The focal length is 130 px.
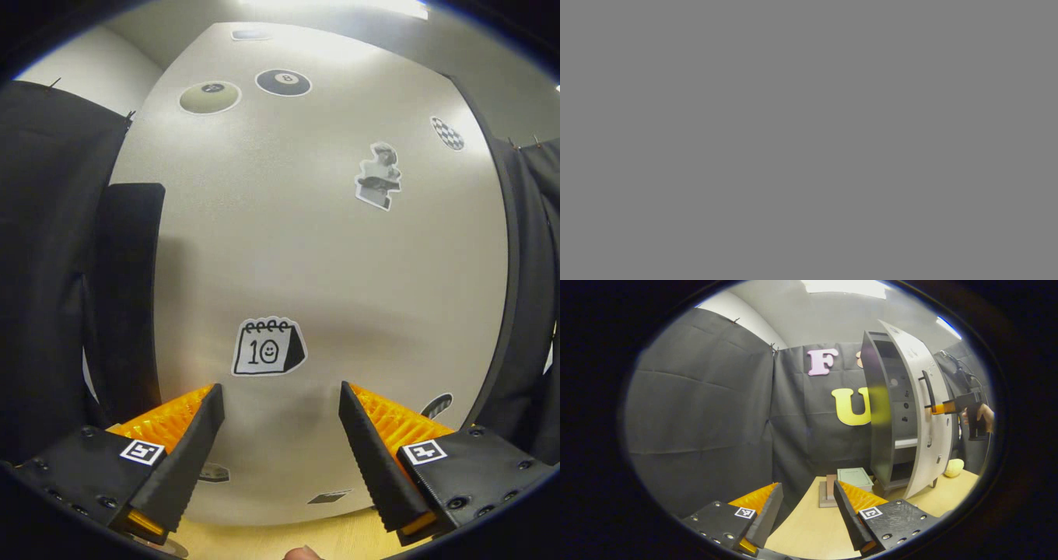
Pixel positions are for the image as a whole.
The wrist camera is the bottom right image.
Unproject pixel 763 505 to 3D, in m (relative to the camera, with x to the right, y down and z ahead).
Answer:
(-0.040, 0.087, 0.083)

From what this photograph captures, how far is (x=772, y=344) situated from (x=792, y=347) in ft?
5.582

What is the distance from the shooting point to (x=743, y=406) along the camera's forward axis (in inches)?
29.92

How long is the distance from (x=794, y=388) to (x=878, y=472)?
0.947 meters

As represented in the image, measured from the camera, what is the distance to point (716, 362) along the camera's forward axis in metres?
0.530

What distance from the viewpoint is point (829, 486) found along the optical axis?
23.80 inches

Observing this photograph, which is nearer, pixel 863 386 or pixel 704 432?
pixel 704 432

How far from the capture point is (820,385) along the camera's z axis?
990 mm

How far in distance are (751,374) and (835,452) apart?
3.135 feet

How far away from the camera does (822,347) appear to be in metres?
1.045

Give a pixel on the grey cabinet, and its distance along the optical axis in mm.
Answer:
(879, 412), 568 mm

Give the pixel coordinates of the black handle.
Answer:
(929,386)

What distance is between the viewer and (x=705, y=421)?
48.9 cm

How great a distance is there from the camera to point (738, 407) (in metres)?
0.712

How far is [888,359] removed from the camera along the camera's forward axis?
69.3cm

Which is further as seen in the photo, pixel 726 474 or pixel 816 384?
pixel 816 384

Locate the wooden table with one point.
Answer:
[809,529]

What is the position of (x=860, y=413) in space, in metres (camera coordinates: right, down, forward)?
(0.404, -0.060, 0.887)

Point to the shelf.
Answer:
[905, 442]

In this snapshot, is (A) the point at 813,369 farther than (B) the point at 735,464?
Yes

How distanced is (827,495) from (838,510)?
0.403ft
